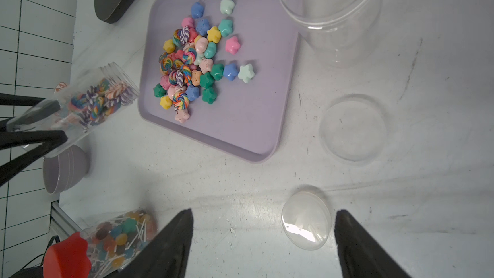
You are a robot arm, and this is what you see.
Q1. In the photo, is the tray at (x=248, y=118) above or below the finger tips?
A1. In the photo, the tray at (x=248, y=118) is above the finger tips.

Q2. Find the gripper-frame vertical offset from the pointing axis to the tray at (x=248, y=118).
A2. It's 40 mm down.

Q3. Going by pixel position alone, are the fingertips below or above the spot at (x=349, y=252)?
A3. The fingertips appear above the spot at (x=349, y=252) in the camera image.

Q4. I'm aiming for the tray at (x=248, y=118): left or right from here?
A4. Pretty sure it's left.

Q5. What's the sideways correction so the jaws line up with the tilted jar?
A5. Around 213 mm to the left.

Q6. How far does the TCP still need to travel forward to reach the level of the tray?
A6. Close to 174 mm.

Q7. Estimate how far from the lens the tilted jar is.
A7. Somewhere near 228 mm.

